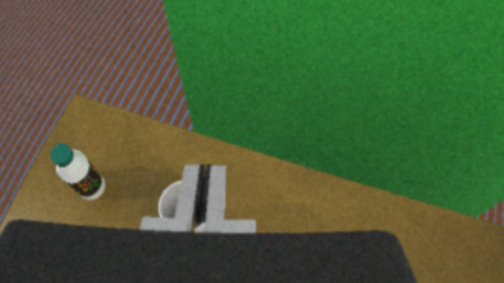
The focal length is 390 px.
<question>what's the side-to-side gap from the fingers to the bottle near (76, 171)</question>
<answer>20.3 centimetres left</answer>
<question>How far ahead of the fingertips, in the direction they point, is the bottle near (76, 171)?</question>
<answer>26.7 centimetres</answer>
